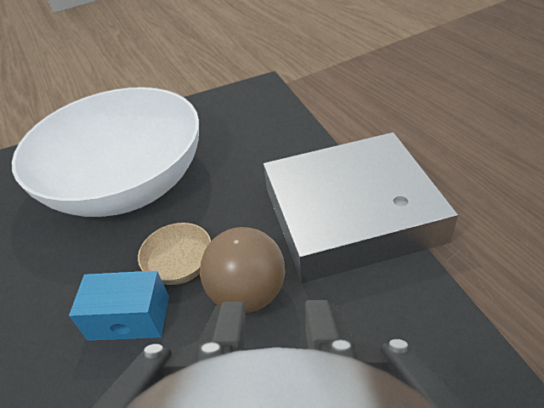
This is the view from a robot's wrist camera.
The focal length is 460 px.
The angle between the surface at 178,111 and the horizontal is 69 degrees.
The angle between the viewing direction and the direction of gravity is 46 degrees.
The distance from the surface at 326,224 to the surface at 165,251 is 6.0 inches.
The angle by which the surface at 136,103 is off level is 69 degrees.
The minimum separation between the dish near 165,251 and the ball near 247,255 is 0.5 inches.
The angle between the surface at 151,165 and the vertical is 89 degrees.
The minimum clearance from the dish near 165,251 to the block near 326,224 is 2.6 inches.
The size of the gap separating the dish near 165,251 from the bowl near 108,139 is 1.2 inches.
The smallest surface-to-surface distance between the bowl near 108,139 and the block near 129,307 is 2.6 inches.
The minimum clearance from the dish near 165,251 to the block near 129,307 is 0.2 inches.
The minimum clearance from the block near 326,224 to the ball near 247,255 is 0.5 inches.
